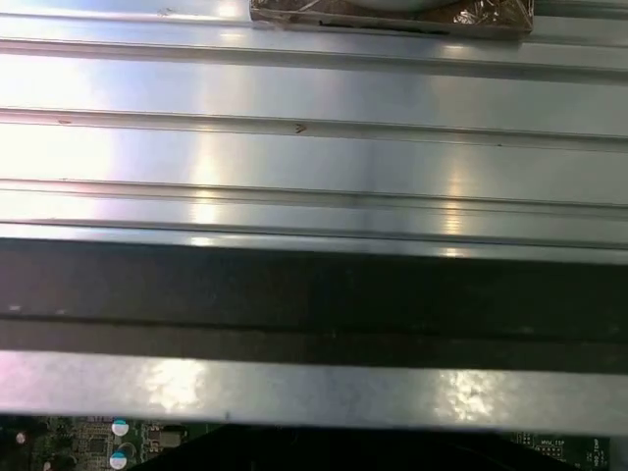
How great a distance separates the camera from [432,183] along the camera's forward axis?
22.2cm

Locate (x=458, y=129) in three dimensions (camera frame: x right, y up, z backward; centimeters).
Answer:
(8.4, 6.3, -22.1)

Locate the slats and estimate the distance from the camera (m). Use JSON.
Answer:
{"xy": [315, 147], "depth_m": 0.223}

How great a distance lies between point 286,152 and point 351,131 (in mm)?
39

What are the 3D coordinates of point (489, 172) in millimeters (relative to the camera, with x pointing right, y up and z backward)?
(102, 39, -222)

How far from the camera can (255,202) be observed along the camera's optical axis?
22.1 centimetres

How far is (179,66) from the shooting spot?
22.1 centimetres

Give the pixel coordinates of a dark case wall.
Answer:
(315, 294)

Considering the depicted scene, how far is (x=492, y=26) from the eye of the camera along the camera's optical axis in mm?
213

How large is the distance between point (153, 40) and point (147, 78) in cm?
2.3

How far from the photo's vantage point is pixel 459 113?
0.729ft

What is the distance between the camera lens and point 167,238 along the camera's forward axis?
0.215 meters

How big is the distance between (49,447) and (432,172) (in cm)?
24.1

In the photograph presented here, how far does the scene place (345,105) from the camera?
222 millimetres

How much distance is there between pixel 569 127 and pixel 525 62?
1.78 inches

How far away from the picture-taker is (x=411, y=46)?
0.223 metres
